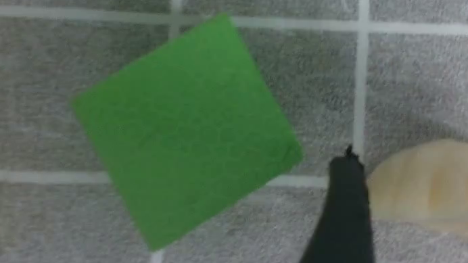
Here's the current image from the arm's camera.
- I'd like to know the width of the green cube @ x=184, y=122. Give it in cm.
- That'd be about 3.5 centimeters.
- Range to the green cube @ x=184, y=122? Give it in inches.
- 4.7 inches.
